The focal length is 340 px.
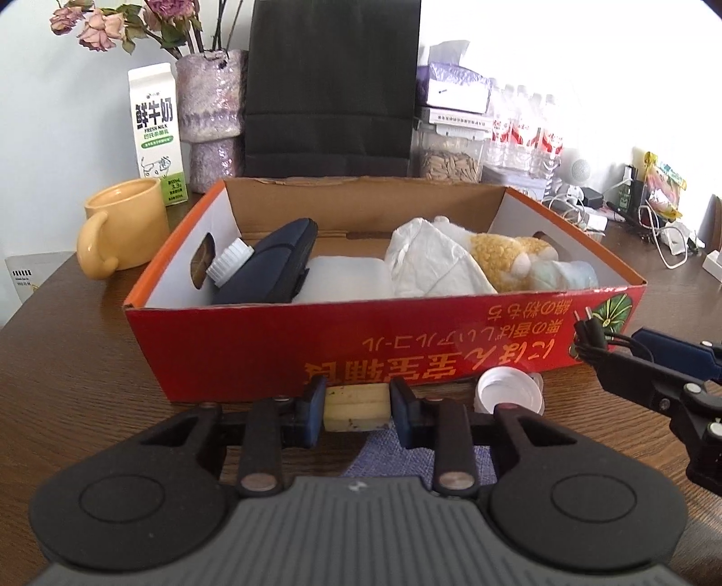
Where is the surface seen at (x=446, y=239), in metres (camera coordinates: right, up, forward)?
(0.069, 0.049, 0.257)

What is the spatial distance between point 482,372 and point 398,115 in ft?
1.329

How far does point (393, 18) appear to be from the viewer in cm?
35.7

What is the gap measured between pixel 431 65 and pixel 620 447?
48.7 cm

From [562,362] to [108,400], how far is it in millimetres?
310

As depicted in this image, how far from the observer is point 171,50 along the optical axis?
13.98 inches

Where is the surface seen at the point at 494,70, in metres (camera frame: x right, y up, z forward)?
(0.255, 0.433, 0.485)

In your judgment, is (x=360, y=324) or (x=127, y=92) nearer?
(x=360, y=324)

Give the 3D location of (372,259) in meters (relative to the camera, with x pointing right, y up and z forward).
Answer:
(0.010, 0.030, 0.242)

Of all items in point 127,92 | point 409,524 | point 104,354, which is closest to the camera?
point 409,524

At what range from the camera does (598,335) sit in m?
0.132

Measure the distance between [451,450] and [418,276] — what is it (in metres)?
0.190

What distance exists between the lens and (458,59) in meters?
0.384

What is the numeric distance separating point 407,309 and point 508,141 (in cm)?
53.6

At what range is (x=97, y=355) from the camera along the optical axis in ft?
0.652

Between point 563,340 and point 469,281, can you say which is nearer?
point 563,340

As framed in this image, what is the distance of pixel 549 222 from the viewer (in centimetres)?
29.2

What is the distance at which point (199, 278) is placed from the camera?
23.3 centimetres

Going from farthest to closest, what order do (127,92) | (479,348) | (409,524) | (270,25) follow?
(127,92), (270,25), (479,348), (409,524)

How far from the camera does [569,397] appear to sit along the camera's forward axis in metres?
0.194

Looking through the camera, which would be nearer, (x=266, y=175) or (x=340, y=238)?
(x=340, y=238)

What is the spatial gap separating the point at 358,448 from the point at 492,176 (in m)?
0.492

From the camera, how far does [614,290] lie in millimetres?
169
